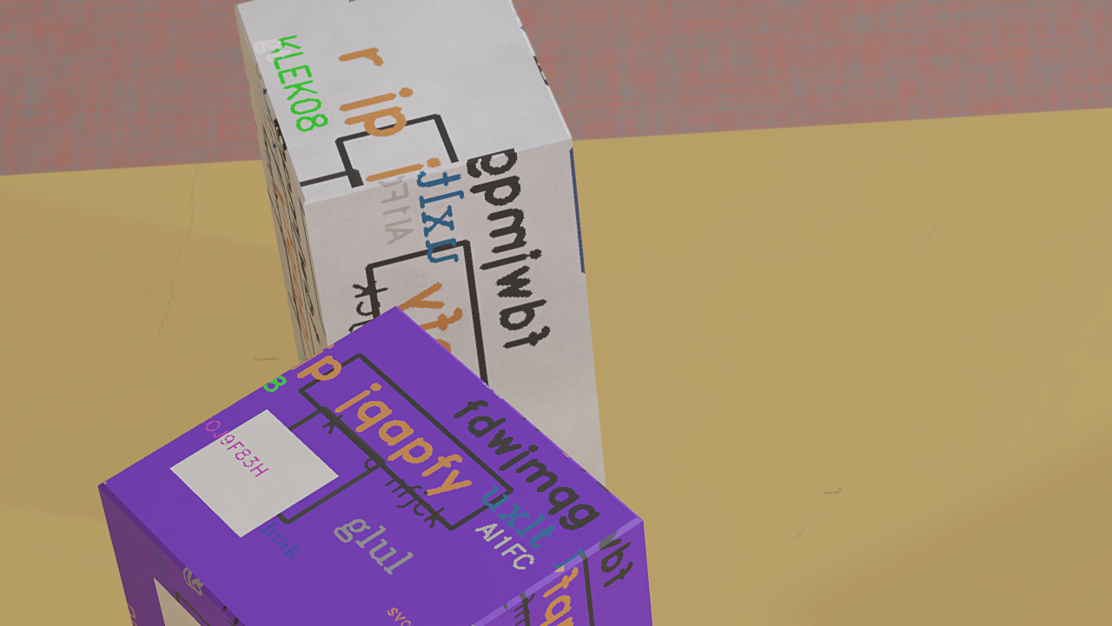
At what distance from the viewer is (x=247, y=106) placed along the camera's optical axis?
2.259 metres

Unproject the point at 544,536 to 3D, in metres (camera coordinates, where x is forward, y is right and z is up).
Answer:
(0.587, -0.002, -0.038)

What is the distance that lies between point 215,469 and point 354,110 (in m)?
0.211

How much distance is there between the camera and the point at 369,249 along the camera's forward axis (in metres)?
0.796

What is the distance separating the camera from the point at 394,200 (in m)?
0.788

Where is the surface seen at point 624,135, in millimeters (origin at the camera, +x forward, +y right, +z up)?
(2211, 44, 114)

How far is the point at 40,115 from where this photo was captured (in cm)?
226.9

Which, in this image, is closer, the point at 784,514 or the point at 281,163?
the point at 281,163

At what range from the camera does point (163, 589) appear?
0.604m

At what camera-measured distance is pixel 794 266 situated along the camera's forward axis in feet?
3.056

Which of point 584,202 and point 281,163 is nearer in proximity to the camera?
point 281,163

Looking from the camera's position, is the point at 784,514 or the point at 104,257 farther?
the point at 104,257

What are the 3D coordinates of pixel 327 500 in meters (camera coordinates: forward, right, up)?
(0.597, -0.039, -0.032)

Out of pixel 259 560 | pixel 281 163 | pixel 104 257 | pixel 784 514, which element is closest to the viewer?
pixel 259 560

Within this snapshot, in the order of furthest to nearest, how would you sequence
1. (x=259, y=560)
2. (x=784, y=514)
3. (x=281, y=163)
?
(x=784, y=514), (x=281, y=163), (x=259, y=560)

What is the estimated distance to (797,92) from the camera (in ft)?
7.309

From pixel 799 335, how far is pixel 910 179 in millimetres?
67

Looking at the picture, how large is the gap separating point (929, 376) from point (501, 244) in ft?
0.481

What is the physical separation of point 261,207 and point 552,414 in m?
0.150

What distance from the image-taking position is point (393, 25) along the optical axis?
0.822 meters

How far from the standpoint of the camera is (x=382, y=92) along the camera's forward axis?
80.6cm
